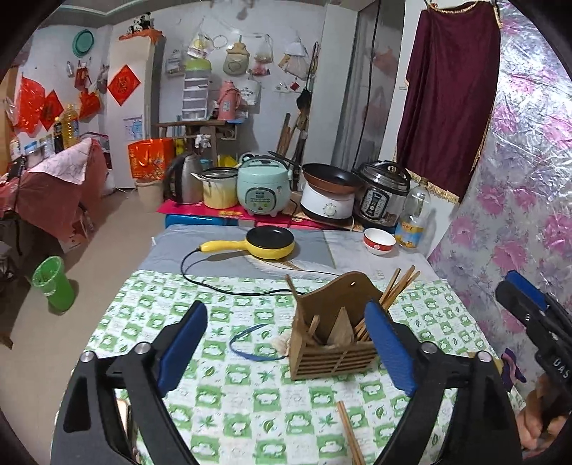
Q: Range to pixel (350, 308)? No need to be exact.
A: Approx. 1 ft.
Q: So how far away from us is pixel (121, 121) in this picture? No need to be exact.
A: Approx. 5 ft.
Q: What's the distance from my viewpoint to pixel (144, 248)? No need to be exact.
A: Approx. 4 ft.
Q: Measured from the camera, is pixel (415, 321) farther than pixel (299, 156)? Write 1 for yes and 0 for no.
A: 0
